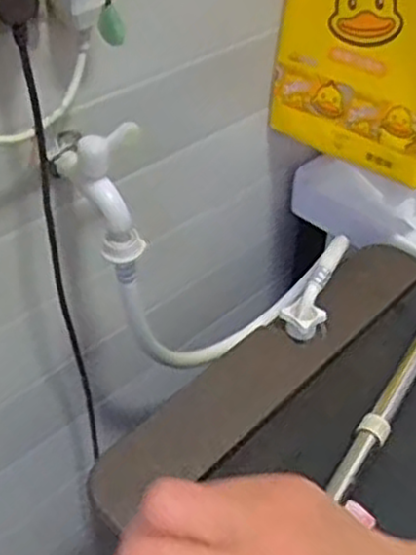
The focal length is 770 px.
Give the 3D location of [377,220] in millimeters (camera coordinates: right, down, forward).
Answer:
(222, -74, 995)

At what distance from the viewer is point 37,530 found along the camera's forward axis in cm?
99.4

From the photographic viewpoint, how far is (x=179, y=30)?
794mm

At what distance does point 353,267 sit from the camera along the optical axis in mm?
839

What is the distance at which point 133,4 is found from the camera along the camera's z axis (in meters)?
0.777

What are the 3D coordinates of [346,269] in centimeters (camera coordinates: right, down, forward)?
(15.0, -0.9, 83.4)

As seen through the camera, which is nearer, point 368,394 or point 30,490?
point 368,394

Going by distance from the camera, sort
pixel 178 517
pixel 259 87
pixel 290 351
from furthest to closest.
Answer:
pixel 259 87 → pixel 290 351 → pixel 178 517

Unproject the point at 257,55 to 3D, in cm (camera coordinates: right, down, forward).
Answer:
(5.5, -24.8, 84.6)

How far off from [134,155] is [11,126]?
0.215 m

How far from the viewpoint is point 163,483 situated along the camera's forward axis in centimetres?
24.8

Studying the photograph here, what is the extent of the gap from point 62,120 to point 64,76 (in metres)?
0.041

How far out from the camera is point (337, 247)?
810mm

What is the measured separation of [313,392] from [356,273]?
14.7 cm

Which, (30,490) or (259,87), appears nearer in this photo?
(259,87)

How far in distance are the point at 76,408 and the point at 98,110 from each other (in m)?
0.351

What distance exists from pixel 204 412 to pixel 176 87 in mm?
344

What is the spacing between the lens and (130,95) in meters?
0.803

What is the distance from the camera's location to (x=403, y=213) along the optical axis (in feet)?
3.243

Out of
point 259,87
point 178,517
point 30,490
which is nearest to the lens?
point 178,517

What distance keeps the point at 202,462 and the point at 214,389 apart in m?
0.068

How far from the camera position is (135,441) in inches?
27.54

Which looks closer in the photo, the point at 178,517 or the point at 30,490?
the point at 178,517
